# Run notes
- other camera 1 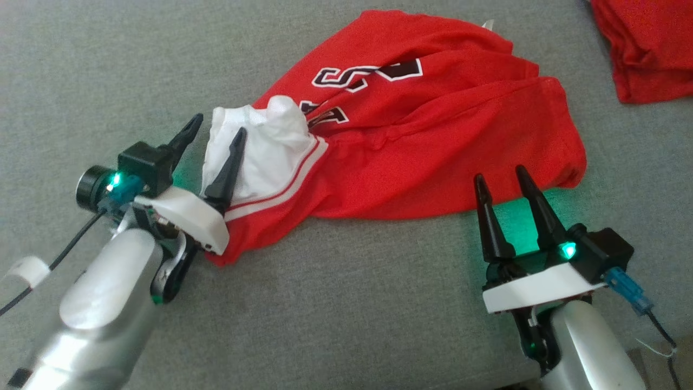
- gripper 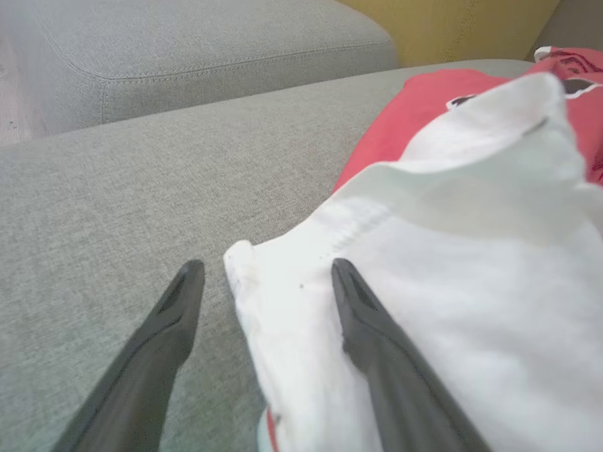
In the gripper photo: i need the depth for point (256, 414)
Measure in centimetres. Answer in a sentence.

Point (256, 414) is at a depth of 8.6 cm.

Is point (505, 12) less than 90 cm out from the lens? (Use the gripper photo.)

Yes

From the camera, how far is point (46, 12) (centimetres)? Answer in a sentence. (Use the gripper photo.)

Seen from the camera, point (46, 12) lies at a depth of 40.6 cm.

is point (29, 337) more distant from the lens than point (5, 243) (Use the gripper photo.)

No

